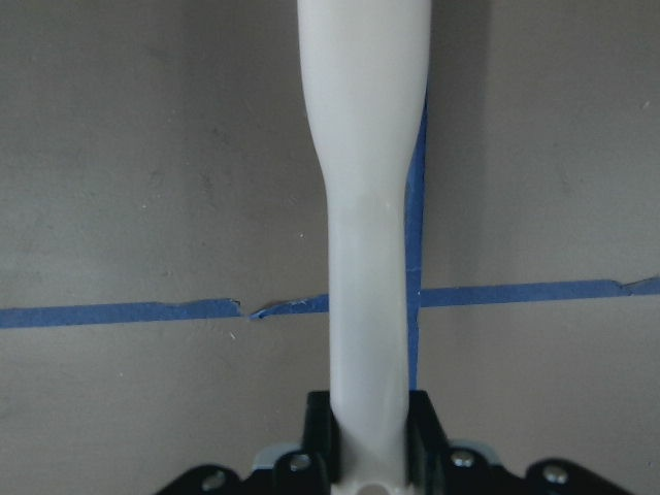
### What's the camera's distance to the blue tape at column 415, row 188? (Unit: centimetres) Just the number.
21.5

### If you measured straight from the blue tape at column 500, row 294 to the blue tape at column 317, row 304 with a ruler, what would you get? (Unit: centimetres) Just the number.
9.1

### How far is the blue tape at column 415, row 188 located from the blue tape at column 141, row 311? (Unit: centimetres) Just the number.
14.0

